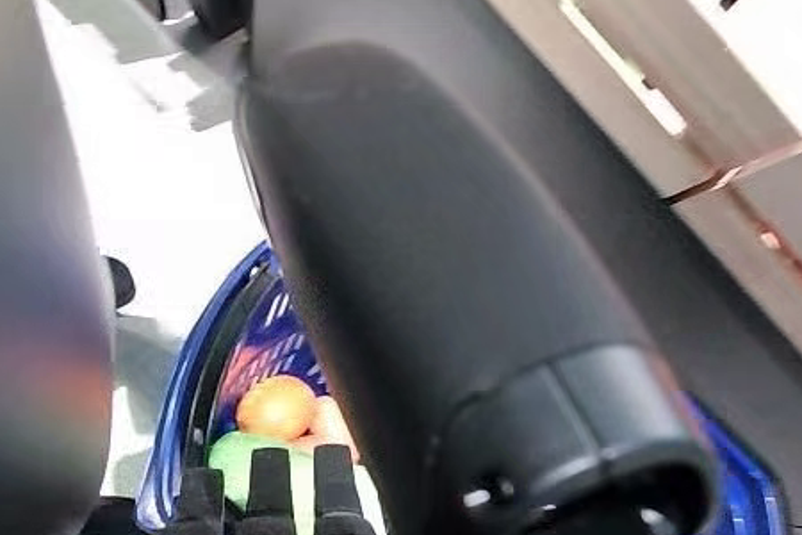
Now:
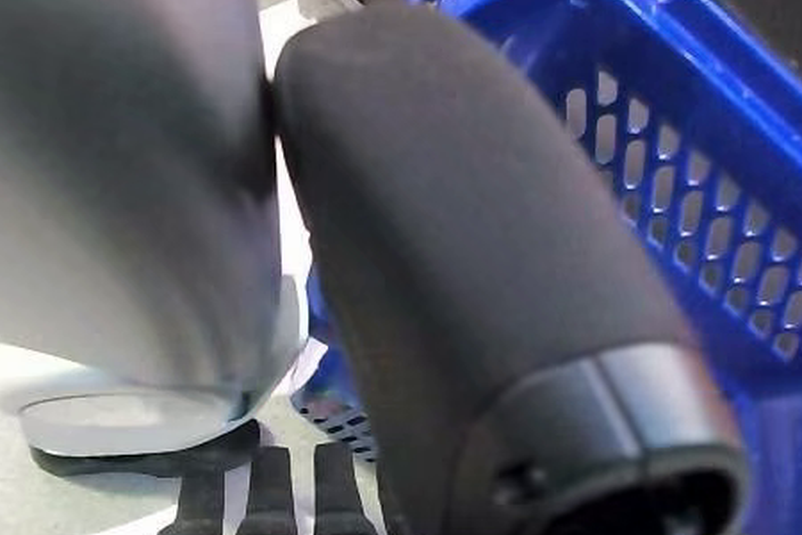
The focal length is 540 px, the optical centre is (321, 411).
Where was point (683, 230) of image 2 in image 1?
hidden
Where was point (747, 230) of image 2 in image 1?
hidden
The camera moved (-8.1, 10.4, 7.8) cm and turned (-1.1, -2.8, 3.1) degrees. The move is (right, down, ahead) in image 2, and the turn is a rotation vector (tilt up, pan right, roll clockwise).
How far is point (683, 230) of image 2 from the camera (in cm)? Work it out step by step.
Match in image 1: hidden, so can't triangulate
Depth ≈ 39.7 cm
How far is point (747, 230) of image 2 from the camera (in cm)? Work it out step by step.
Match in image 1: hidden, so can't triangulate
Depth ≈ 37.5 cm
